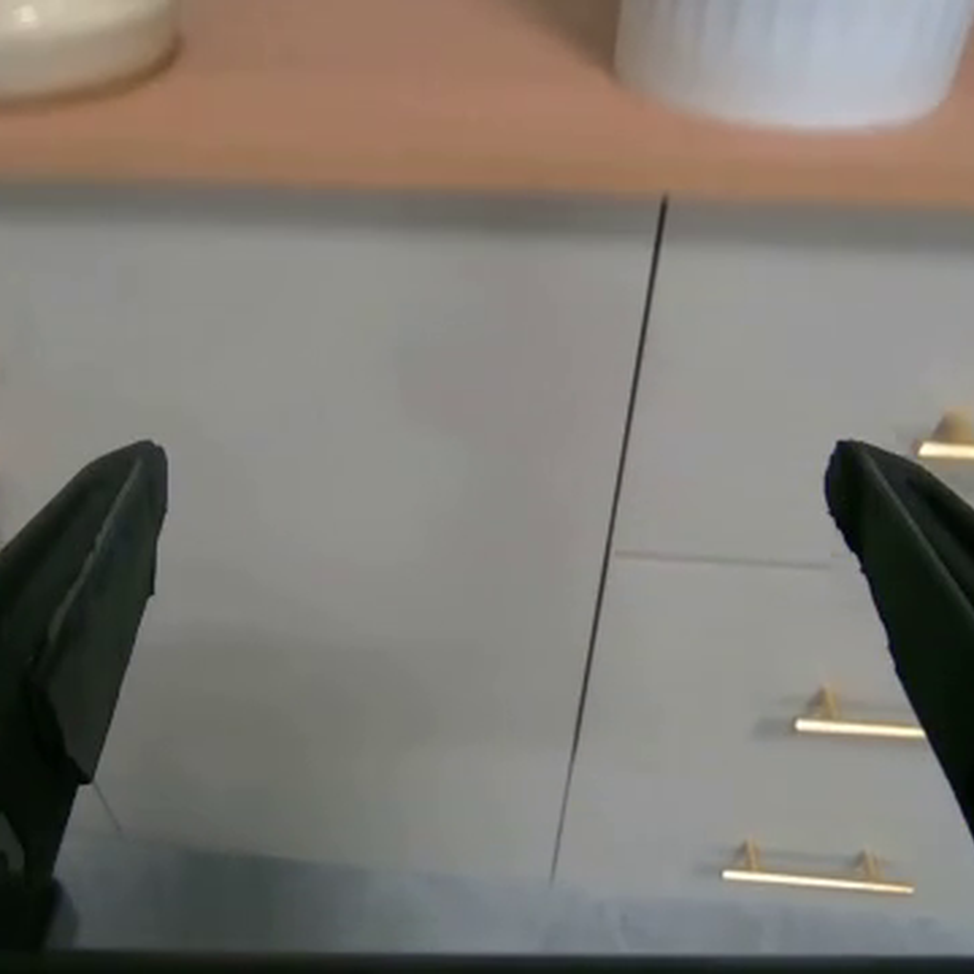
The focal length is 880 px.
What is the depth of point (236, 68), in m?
0.374
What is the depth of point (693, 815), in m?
0.658
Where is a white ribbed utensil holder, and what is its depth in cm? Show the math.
Position in the image: (775, 63)
Edge pixels: (618, 63), (959, 63)
Apparent size = 959 - 618 = 341 px
Actual size ≈ 12.5 cm
Distance from the camera = focal length · actual size / apparent size = 880 · 12.5 / 341 = 32.3 cm
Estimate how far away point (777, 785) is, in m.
0.616
